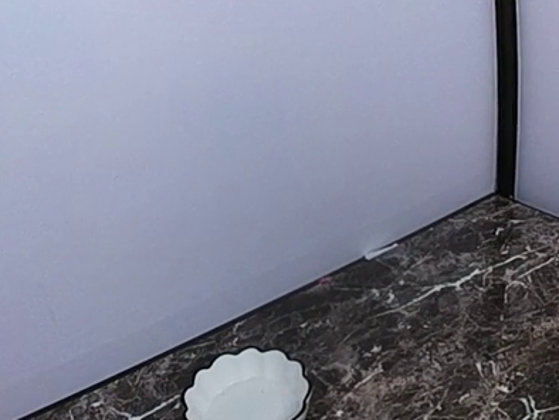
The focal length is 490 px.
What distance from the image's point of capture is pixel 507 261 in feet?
2.23

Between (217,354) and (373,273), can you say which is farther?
(373,273)

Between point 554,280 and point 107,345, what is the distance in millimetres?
633

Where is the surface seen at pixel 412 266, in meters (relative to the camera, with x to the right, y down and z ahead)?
(0.202, 0.085, 0.720)

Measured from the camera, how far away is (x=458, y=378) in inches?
19.63

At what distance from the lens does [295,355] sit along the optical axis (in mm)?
588

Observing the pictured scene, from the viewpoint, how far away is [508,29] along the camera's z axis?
797 millimetres

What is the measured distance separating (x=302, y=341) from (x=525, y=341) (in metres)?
0.28

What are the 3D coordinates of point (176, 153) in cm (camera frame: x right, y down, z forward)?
(-12.7, -6.9, 59.2)

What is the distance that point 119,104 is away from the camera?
540 millimetres

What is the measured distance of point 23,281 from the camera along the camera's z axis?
1.754 feet

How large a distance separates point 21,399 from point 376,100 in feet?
2.20

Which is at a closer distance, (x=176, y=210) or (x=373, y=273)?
(x=176, y=210)

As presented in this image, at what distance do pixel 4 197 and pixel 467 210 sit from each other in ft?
2.44

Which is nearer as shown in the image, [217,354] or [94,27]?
[94,27]

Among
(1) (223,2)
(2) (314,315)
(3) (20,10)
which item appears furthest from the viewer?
(2) (314,315)

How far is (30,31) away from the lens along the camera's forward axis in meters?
0.46

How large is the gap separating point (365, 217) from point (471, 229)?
190 millimetres

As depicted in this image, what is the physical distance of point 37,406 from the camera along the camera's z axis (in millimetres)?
580

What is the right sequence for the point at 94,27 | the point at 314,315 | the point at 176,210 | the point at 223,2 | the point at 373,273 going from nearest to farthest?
the point at 94,27, the point at 223,2, the point at 176,210, the point at 314,315, the point at 373,273

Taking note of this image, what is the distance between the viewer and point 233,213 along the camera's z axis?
2.152ft

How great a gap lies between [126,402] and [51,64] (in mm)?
407

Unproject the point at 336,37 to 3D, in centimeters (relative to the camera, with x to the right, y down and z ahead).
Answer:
(7.7, -24.3, 65.3)
